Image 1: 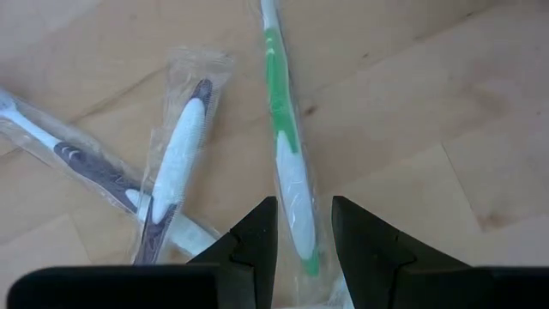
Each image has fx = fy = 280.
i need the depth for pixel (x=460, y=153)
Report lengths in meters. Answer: In this image, the depth of pixel (x=460, y=153) is roughly 0.123 m.
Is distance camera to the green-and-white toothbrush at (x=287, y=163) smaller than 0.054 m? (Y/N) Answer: N
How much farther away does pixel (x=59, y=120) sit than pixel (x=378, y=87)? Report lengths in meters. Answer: The depth offset of pixel (x=59, y=120) relative to pixel (x=378, y=87) is 0.027 m.
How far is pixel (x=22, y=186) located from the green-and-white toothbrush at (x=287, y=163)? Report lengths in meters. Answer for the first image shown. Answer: The estimated distance from the green-and-white toothbrush at (x=287, y=163) to pixel (x=22, y=186) is 0.157 m.
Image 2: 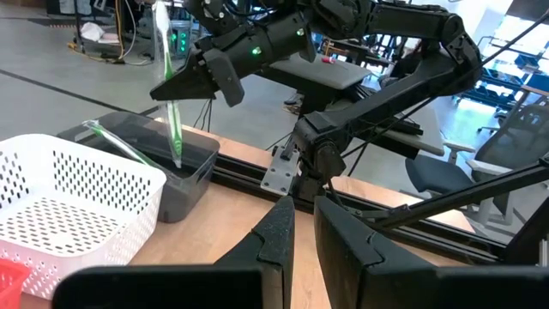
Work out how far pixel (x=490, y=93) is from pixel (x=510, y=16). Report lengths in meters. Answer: Measured point to point, pixel (x=490, y=93) and pixel (x=510, y=16) are 1.036 m apart.
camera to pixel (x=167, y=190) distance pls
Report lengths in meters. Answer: Pixel (x=167, y=190) sits 0.358 m from the camera.
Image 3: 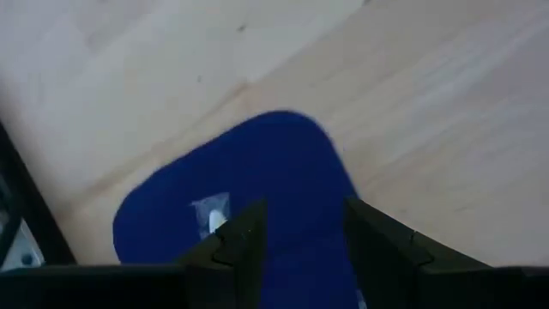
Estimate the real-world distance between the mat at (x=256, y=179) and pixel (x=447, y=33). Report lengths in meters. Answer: As the crow flies, the mat at (x=256, y=179) to pixel (x=447, y=33) is 0.148 m.
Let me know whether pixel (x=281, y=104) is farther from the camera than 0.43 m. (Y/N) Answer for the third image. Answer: N
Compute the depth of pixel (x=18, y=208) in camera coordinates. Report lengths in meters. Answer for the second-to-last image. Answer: Pixel (x=18, y=208) is at a depth of 0.345 m.
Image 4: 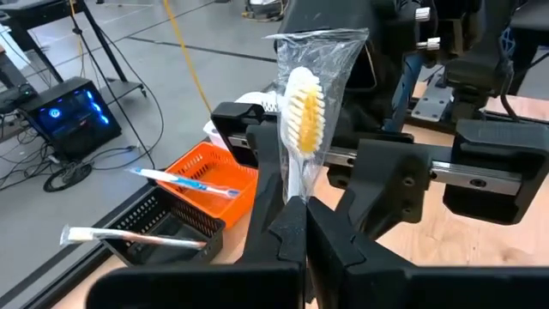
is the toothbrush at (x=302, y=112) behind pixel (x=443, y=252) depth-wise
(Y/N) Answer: N
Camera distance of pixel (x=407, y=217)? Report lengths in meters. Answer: The camera is separated from pixel (x=407, y=217) by 0.148 m.
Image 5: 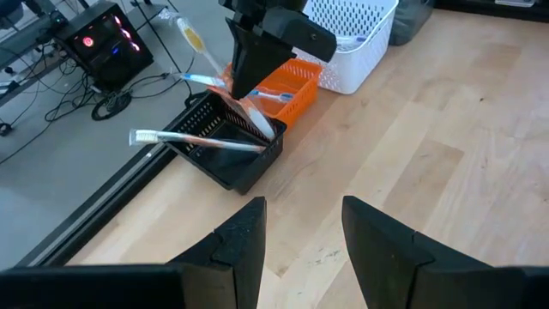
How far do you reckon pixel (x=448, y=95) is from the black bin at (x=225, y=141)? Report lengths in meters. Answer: The distance of pixel (x=448, y=95) from the black bin at (x=225, y=141) is about 0.321 m.
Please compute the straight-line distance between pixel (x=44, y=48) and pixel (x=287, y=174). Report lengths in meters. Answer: As the crow flies, pixel (x=44, y=48) to pixel (x=287, y=174) is 2.573 m.
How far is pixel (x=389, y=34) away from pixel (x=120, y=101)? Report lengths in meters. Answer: The vector from pixel (x=389, y=34) to pixel (x=120, y=101) has a length of 2.107 m.
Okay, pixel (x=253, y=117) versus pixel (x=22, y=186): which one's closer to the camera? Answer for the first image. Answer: In the comparison between pixel (x=253, y=117) and pixel (x=22, y=186), the closer to the camera is pixel (x=253, y=117).
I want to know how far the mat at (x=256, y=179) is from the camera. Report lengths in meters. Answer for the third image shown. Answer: The mat at (x=256, y=179) is at a depth of 0.197 m.
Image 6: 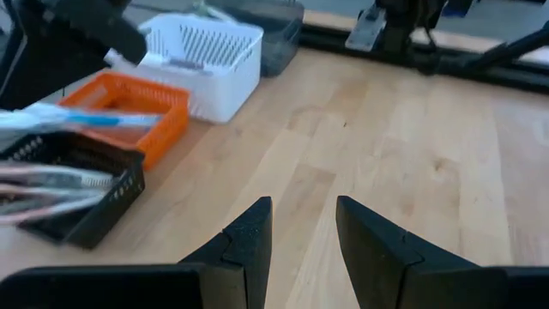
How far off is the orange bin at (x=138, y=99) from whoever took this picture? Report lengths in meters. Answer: From where the picture was taken, the orange bin at (x=138, y=99) is about 0.406 m away.
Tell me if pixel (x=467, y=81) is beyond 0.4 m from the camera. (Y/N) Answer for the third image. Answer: N
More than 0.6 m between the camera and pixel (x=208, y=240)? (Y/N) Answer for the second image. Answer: N
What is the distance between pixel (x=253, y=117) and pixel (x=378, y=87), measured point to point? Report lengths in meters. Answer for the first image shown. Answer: The straight-line distance between pixel (x=253, y=117) and pixel (x=378, y=87) is 0.060 m.
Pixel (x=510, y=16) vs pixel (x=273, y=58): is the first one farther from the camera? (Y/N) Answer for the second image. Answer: Y
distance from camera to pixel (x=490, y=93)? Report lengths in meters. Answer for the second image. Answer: Pixel (x=490, y=93) has a depth from the camera of 4.116 m.
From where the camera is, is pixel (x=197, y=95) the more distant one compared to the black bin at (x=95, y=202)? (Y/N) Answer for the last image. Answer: Y
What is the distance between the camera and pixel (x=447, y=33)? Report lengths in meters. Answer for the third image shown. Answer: The camera is separated from pixel (x=447, y=33) by 0.160 m.
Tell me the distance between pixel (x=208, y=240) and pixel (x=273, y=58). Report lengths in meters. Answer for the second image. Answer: Measured point to point, pixel (x=208, y=240) and pixel (x=273, y=58) are 0.254 m apart.
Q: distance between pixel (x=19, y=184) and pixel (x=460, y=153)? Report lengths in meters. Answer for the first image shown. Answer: The distance of pixel (x=19, y=184) from pixel (x=460, y=153) is about 0.237 m.
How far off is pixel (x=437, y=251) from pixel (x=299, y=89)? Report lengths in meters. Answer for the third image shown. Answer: Measured point to point, pixel (x=299, y=89) and pixel (x=437, y=251) are 0.140 m apart.
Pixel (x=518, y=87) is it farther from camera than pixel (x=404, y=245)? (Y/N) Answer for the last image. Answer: Y
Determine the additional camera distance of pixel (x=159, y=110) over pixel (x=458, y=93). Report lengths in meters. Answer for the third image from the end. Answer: The distance from the camera to pixel (x=159, y=110) exceeds that to pixel (x=458, y=93) by 2.056 m.
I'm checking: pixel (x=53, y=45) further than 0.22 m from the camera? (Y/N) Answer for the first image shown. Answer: N
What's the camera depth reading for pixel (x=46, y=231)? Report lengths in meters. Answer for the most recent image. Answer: From where the picture was taken, pixel (x=46, y=231) is about 0.269 m away.
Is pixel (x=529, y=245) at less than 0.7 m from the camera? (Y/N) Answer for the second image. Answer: Y
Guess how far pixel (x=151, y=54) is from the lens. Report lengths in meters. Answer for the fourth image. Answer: Pixel (x=151, y=54) lies at roughly 3.747 m from the camera.
